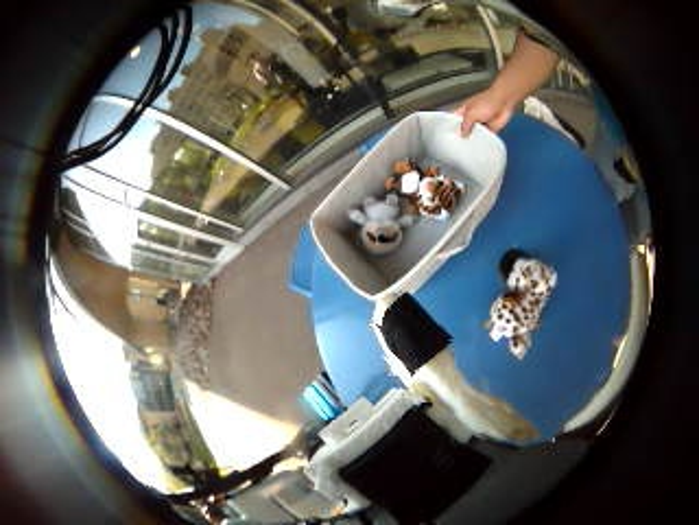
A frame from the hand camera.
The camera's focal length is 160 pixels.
which of pixel (252, 379) and pixel (206, 320) does the camera see from farther away
pixel (206, 320)

For the log: distance between pixel (252, 379) and pixel (322, 169)?
2.81 metres

Estimate the distance from the camera to pixel (381, 195).
0.39 metres

I'd like the distance from the camera to pixel (210, 309).
3.11 metres

Is it more than 0.72 metres from the camera to pixel (330, 134)? Write 1 for yes and 0 for no.
1

Looking at this photo, is pixel (322, 169) or pixel (221, 292) farther from where the picture was taken?
pixel (221, 292)

